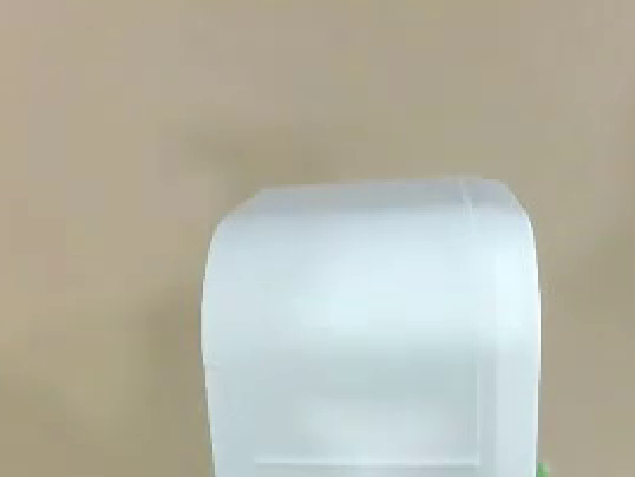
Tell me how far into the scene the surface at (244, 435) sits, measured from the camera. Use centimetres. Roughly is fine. About 11 cm.
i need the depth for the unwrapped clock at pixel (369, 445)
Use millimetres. About 106 mm.
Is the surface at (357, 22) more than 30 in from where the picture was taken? Nope.
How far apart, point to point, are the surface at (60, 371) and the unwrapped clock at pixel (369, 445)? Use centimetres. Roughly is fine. About 46 cm.
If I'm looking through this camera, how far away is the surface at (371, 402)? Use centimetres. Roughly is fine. About 11 cm.
